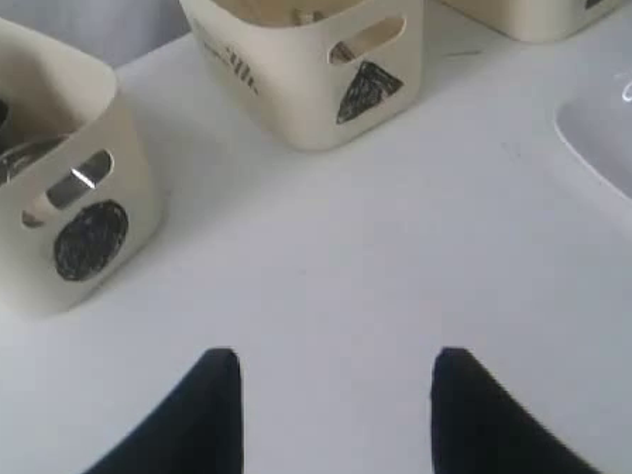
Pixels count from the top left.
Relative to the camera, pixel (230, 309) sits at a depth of 21.0 in.
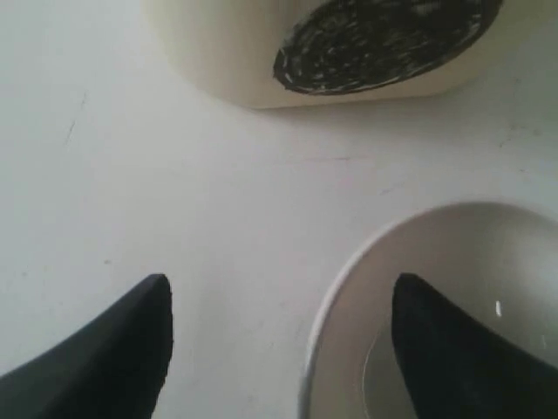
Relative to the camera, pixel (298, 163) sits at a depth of 6.9 in.
